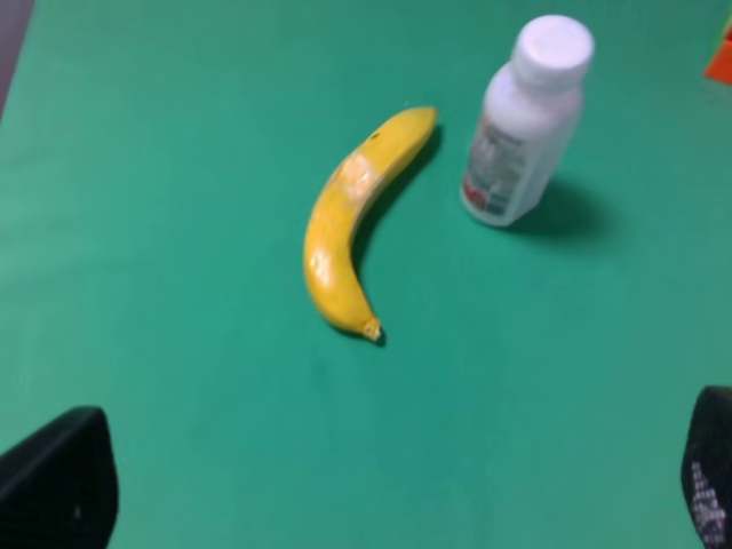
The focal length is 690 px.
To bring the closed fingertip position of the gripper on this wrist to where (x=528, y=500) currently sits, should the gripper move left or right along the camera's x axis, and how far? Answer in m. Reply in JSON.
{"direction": "right", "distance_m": 0.088}

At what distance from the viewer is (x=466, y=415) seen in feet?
1.400

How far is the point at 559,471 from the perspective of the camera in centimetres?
41.6

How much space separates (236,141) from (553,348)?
0.268m

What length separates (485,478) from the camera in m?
0.411

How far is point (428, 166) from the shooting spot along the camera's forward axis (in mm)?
508

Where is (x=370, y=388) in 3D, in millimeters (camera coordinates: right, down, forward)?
(-2, 68, 431)

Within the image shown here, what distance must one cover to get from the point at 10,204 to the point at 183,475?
0.742 ft

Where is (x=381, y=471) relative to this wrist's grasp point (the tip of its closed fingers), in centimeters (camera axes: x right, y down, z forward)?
(0.2, 8.3, 28.5)

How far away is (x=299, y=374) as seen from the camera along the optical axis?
0.433 meters

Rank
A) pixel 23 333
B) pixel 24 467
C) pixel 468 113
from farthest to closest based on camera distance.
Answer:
pixel 468 113 > pixel 23 333 > pixel 24 467

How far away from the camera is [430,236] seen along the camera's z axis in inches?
18.97

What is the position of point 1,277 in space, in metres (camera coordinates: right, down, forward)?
(-0.240, -0.001, 0.453)

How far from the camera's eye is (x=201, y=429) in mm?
415

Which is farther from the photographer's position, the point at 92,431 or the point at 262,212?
the point at 262,212

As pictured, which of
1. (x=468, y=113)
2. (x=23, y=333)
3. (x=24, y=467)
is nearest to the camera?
(x=24, y=467)

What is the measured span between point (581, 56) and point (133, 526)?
352mm

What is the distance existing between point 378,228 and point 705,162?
0.829 feet

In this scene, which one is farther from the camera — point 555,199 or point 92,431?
point 555,199

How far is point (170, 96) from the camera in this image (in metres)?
0.523

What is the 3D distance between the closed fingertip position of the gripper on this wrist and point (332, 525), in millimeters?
293

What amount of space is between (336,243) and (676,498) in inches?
10.06

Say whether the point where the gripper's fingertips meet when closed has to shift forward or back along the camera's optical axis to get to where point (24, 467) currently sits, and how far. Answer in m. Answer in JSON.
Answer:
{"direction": "back", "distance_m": 0.024}

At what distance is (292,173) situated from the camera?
0.500 meters

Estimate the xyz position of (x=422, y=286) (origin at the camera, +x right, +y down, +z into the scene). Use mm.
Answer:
(34, 5, 464)

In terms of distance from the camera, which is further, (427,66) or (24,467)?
(427,66)

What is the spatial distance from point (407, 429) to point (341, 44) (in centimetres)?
31.2
